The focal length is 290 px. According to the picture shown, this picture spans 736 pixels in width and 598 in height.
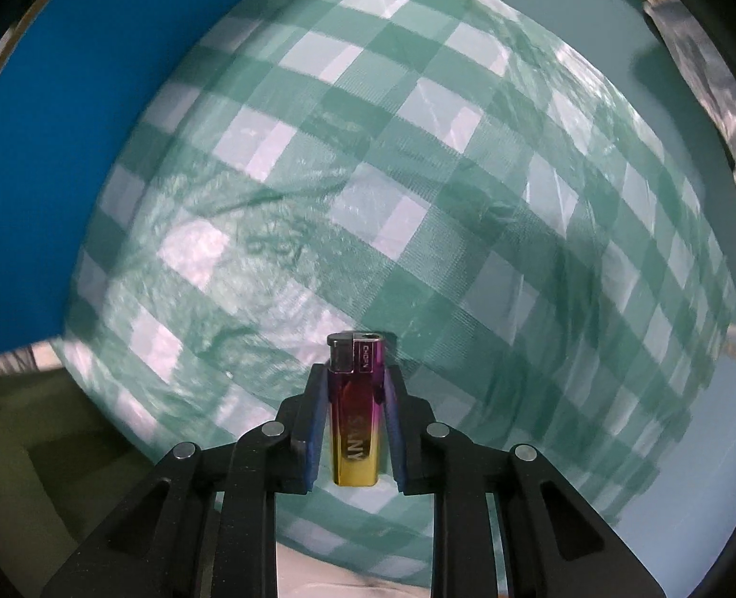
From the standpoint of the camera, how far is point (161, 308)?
127 millimetres

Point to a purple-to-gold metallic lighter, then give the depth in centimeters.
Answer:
(356, 412), 11.4 centimeters

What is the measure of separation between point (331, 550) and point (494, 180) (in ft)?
0.783

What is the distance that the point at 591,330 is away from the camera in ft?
0.409

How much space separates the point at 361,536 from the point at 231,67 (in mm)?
289

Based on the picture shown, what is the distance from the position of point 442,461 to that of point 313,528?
0.450ft

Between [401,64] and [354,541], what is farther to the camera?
[354,541]

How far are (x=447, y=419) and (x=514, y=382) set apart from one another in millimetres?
38

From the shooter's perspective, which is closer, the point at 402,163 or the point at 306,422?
the point at 306,422

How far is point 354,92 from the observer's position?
0.114 meters

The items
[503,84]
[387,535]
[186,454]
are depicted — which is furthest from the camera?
[387,535]

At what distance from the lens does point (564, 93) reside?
0.362ft

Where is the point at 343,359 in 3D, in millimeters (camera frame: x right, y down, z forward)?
(-9, 24, 114)

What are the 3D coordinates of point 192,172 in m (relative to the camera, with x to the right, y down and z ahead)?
(-0.088, -0.064, 0.119)

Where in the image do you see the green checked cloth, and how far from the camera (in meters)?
(415, 207), 0.121 meters

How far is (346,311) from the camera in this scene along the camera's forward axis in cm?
12.6

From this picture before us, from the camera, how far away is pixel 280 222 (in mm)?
122

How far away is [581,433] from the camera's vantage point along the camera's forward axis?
0.429ft

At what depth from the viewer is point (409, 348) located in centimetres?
12.7
